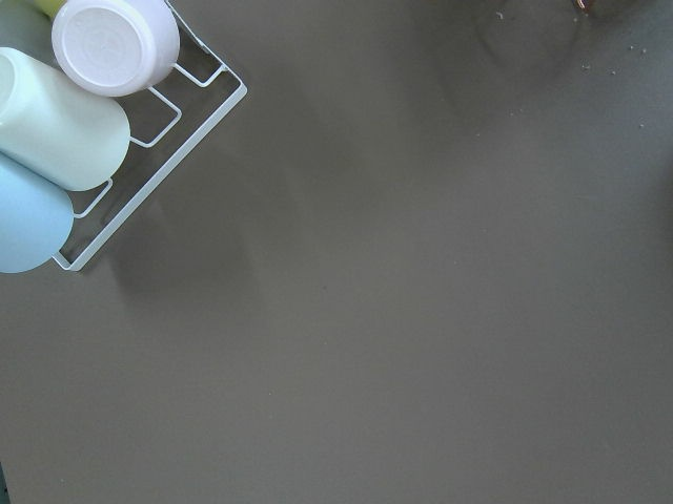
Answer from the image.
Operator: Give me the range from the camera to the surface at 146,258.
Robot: 0.434 m.
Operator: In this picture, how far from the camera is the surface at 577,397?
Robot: 0.372 m.
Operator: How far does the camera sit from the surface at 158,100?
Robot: 0.445 m.
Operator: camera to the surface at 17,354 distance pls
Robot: 0.442 m.
